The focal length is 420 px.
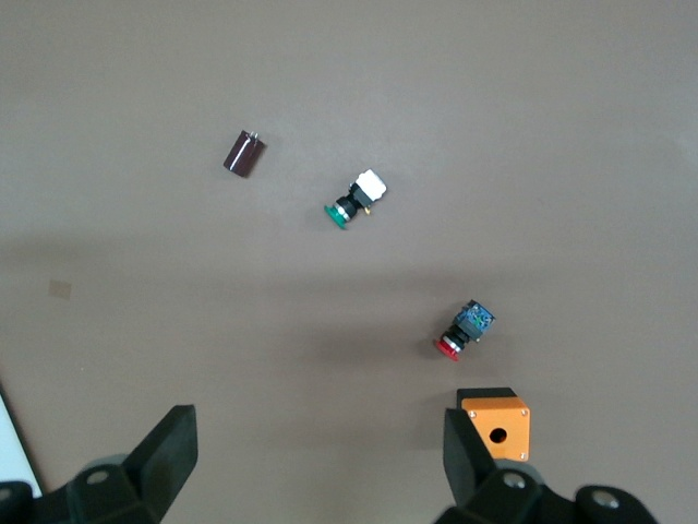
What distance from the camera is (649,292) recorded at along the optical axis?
557mm

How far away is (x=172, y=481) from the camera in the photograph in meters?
0.132

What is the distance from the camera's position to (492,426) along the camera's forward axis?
524 millimetres

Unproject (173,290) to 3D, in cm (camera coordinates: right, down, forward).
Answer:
(-24.1, 3.7, 57.1)

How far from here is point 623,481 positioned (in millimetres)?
595

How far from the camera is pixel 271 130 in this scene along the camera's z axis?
0.539m

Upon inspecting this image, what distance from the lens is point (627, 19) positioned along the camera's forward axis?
1.680 ft

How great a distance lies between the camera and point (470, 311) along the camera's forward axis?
0.542 meters

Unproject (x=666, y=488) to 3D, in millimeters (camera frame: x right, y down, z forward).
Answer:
(447, 319, 594)

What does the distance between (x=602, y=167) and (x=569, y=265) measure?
0.432ft

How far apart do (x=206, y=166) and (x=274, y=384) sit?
0.308 meters

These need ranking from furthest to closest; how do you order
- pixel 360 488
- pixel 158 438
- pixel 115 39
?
pixel 360 488
pixel 115 39
pixel 158 438

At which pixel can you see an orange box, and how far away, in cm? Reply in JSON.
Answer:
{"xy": [496, 426], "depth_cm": 52.4}

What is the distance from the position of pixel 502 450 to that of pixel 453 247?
0.868 ft

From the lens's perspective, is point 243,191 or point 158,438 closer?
point 158,438

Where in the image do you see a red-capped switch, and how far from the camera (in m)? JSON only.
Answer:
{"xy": [464, 329], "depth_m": 0.542}

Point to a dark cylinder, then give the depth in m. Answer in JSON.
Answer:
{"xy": [244, 153], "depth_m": 0.520}

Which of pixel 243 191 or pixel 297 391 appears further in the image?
pixel 297 391

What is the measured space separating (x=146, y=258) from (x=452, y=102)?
44.9 cm

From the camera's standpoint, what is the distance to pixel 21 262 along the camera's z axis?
0.570m

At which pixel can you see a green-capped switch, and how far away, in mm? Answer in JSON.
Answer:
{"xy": [354, 200], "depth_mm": 527}
